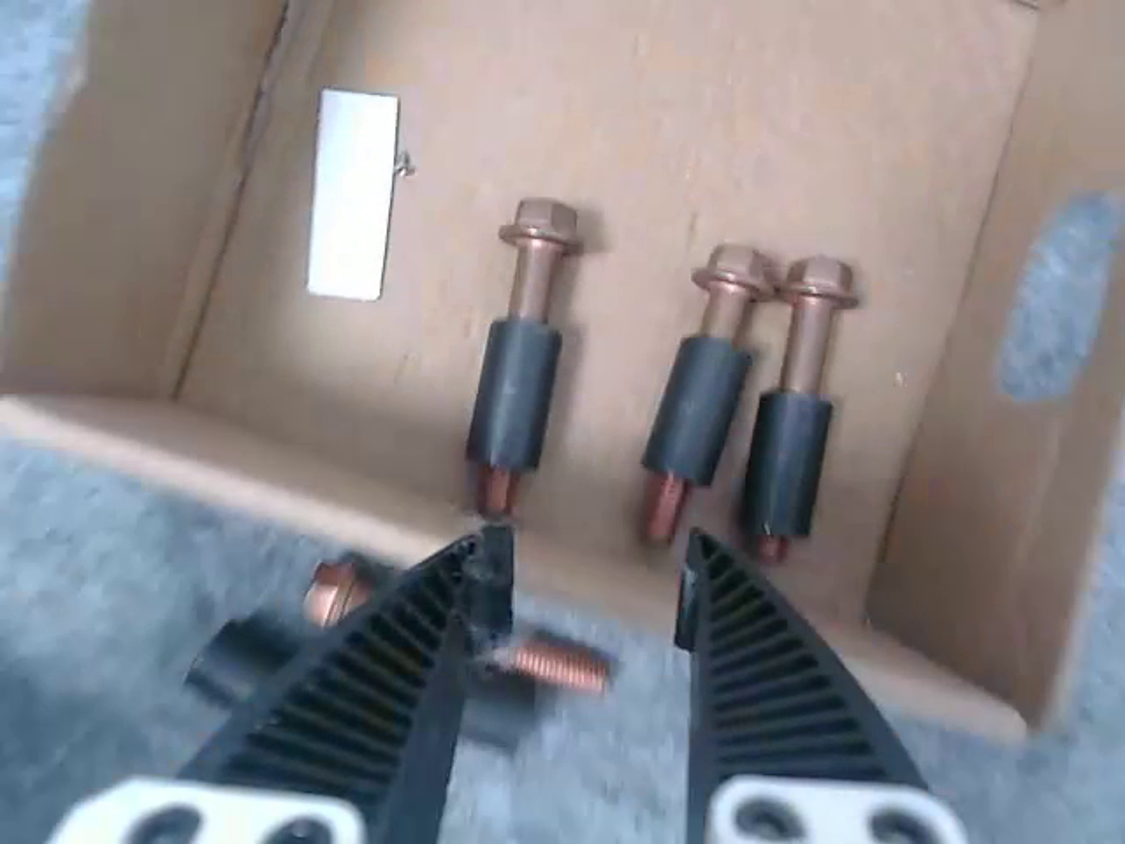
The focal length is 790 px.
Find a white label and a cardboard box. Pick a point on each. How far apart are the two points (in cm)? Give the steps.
White label: pixel (352, 194), depth: about 19.6 cm
Cardboard box: pixel (108, 431), depth: about 13.1 cm
Offset in the image plane: about 6.2 cm
Depth offset = 19.6 - 13.1 = 6.5 cm
Total distance = sqrt(offset in the image plane^2 + depth offset^2) = sqrt(6.2^2 + 6.5^2) = 9.0 cm
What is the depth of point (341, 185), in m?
0.196
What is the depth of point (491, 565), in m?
0.115
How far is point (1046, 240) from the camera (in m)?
0.190
